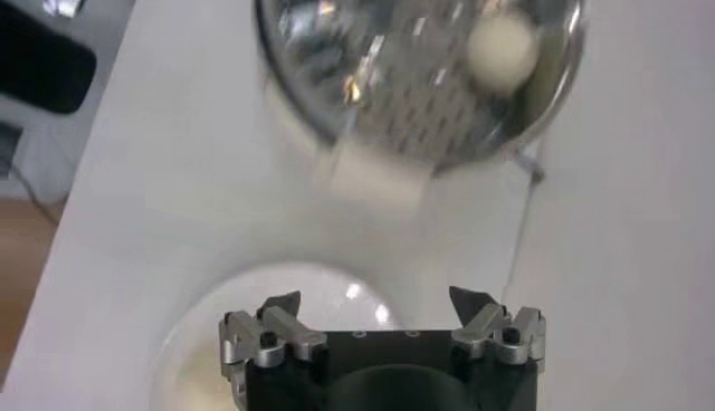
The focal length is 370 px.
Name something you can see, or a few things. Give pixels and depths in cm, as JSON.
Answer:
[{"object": "steamer", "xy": [420, 77], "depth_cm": 37.1}]

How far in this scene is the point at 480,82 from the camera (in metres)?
0.393

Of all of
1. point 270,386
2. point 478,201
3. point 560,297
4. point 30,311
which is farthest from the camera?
point 478,201

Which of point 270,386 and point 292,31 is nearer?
point 270,386

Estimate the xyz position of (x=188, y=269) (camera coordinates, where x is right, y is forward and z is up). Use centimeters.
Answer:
(-20.5, 43.6, -7.1)

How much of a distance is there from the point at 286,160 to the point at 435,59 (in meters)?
0.218

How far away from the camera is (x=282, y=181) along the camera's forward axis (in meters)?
0.475

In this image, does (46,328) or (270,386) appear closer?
(270,386)

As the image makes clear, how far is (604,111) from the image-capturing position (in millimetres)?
526

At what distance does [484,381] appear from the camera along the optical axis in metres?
0.140

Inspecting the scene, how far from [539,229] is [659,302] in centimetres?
20.4

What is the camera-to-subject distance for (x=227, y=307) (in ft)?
1.439

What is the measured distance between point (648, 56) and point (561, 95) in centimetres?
26.4

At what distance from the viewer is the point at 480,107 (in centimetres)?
39.4

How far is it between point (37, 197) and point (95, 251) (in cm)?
67.1

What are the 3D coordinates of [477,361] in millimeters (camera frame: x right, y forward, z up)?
(47, 150, -62)

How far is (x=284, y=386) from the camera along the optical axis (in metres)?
0.135

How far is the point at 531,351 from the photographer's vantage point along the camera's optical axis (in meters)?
0.155
